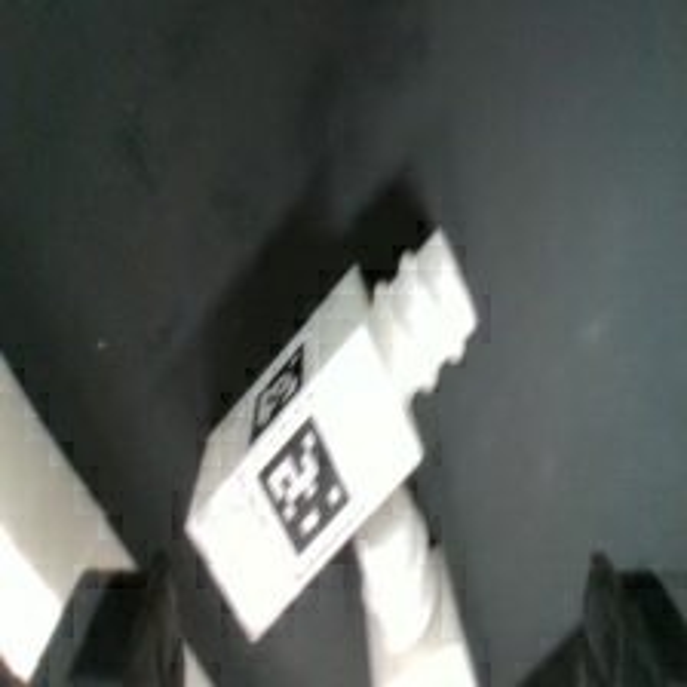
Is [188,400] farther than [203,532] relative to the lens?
Yes

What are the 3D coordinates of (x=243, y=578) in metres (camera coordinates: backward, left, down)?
(-0.144, 0.031, 0.040)

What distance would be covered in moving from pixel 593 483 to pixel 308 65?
132 millimetres

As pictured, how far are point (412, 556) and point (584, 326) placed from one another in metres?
0.074

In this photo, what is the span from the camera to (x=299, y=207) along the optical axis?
0.500ft

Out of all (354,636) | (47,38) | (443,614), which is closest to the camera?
(47,38)

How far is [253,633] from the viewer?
0.147 m

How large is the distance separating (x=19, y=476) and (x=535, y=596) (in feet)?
0.588

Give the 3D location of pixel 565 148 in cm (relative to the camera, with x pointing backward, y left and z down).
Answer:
(-15.3, -6.8, -3.4)

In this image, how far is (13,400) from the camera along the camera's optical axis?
15.6cm

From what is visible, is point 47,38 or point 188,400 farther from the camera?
point 188,400

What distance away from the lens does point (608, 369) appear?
170 mm

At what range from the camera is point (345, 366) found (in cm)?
13.3

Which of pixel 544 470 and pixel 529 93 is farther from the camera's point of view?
pixel 544 470

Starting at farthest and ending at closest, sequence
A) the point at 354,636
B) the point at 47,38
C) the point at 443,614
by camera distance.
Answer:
1. the point at 354,636
2. the point at 443,614
3. the point at 47,38

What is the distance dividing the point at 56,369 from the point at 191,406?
1.71 inches

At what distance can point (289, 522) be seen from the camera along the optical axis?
0.142 metres

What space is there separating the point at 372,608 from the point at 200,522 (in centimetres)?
5.8

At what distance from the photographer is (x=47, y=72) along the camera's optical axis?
5.53 inches

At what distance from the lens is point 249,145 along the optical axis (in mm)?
148

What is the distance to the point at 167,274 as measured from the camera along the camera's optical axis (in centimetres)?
15.5

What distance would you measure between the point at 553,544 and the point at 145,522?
15.0 centimetres

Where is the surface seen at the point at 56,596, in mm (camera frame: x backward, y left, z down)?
(-144, 86, 43)
